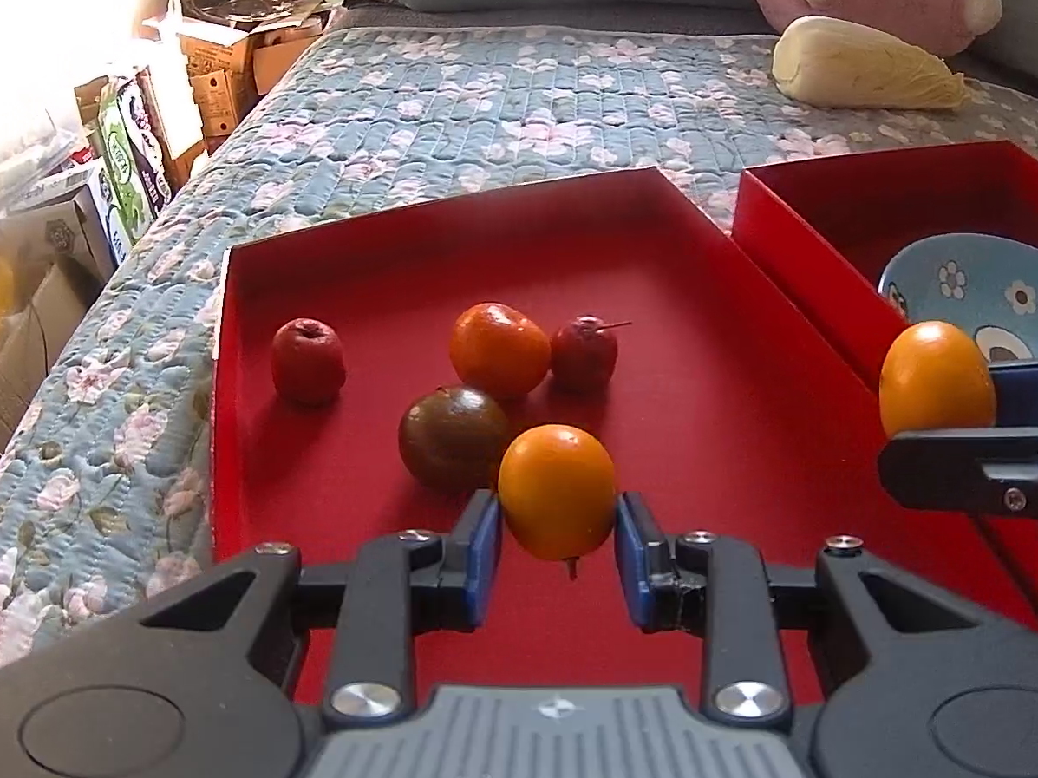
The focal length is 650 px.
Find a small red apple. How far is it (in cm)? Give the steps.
Position in the image: (305, 353)
Endpoints: (308, 318), (308, 405)
Size in pixels = 405 - 318 = 87 px
Real size: about 3.6 cm
Depth = focal length * real size / size in pixels = 650 * 3.6 / 87 = 26.9 cm
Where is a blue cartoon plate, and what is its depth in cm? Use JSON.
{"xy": [1023, 302], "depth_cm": 30.6}
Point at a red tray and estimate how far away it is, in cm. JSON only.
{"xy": [729, 415], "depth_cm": 26.3}
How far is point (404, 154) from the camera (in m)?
0.431
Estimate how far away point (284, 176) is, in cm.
41.2
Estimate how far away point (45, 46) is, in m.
1.007
